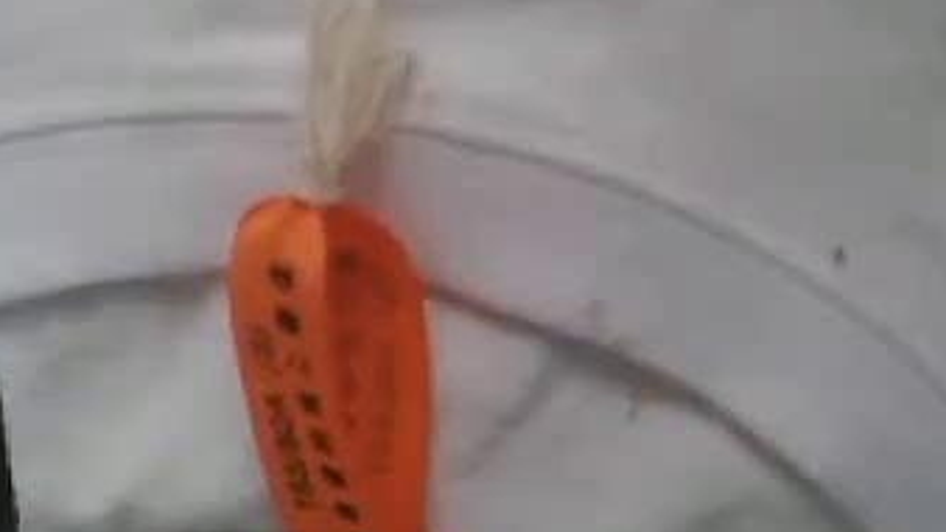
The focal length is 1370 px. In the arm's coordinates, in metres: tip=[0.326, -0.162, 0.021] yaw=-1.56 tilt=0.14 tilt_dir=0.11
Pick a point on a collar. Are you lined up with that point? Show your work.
Collar: pixel (580, 253)
Where the gripper would land: (565, 322)
Offset right in the picture ~ 0.001 m
Offset up in the picture ~ 0.008 m
Picture right, in the arm's axes = (cos(yaw), sin(yaw)) = (cos(-1.56), sin(-1.56)) = (0.011, -1.000)
Picture up, in the arm's axes = (-sin(yaw), cos(yaw)) = (1.000, 0.011)
Move = offset right * picture right + offset up * picture up = 0.001 * (0.011, -1.000) + 0.008 * (1.000, 0.011) = (0.008, -0.001) m
New position = tip + move = (0.326, -0.162) + (0.008, -0.001) = (0.334, -0.163) m
Distance to move = sqrt(0.008**2 + (-0.001)**2) = 0.008 m
Lined up (within 0.02 m)? 0.008 < 0.02, so yes
